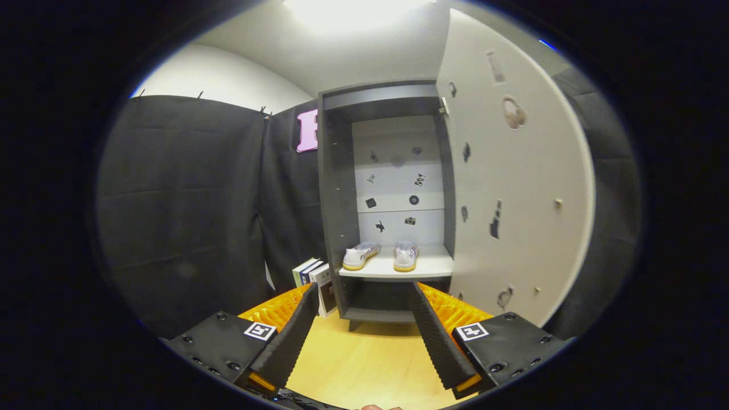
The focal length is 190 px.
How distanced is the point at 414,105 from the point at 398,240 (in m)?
0.582

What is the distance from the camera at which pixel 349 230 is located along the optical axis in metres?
0.642

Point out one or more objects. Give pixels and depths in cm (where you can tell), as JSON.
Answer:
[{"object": "grey shoe cabinet", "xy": [333, 204], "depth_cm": 53.1}, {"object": "white shelf", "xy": [432, 267], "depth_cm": 49.3}, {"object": "small knob", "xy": [558, 201]}, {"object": "wooden floor", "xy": [364, 353]}]

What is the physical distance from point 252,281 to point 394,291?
748 mm

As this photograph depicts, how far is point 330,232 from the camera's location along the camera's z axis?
1.601 feet

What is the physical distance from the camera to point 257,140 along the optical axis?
2.957ft

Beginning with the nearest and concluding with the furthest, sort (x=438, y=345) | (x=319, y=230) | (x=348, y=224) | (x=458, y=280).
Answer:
(x=438, y=345) < (x=458, y=280) < (x=348, y=224) < (x=319, y=230)

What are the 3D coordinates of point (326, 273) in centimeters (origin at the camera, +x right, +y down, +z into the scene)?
(-16.0, 25.8, 64.1)

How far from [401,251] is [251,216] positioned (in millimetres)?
824

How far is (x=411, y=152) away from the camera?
2.282ft

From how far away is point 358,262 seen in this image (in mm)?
516

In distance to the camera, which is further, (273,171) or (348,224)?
(273,171)

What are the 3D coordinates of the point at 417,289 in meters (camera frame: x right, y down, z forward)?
(0.037, 0.068, 0.129)

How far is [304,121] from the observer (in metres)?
0.837

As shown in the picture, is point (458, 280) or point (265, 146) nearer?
point (458, 280)

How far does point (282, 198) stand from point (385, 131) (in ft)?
1.981

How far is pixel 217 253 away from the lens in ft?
2.191

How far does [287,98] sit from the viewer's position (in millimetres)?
1222
